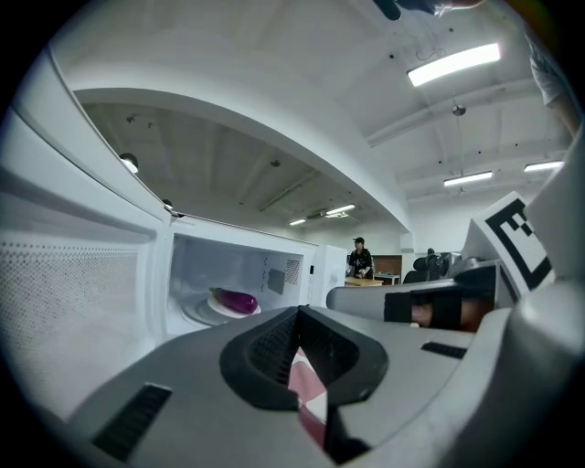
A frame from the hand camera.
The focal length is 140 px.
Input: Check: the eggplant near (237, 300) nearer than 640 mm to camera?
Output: Yes
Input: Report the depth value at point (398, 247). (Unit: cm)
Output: 370
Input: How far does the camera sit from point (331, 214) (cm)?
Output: 464
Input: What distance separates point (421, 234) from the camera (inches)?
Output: 126
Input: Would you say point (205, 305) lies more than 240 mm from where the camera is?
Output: Yes
